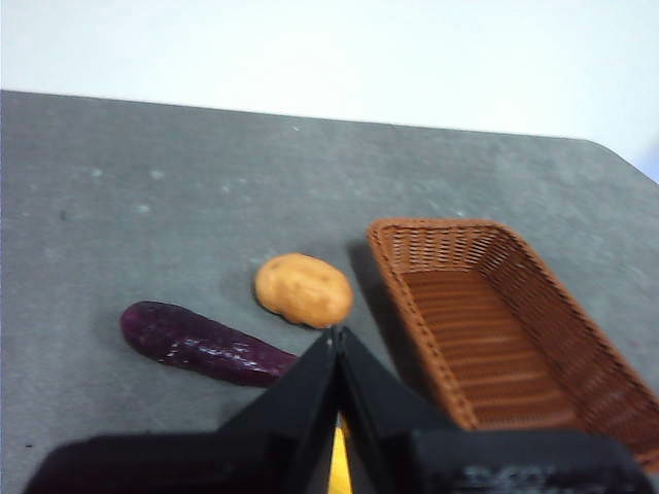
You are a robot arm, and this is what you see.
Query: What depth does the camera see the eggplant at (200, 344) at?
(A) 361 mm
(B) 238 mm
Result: A
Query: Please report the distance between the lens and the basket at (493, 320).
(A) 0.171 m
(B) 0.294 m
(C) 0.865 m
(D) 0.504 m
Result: D
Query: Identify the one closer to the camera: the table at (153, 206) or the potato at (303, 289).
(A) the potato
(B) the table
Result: A
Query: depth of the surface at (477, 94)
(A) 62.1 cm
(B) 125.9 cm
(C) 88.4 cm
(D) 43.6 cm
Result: C
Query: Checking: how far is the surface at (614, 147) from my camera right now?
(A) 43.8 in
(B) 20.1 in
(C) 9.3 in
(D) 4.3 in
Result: A
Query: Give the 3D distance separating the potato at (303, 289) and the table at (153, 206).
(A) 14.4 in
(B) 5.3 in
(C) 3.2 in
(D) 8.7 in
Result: D
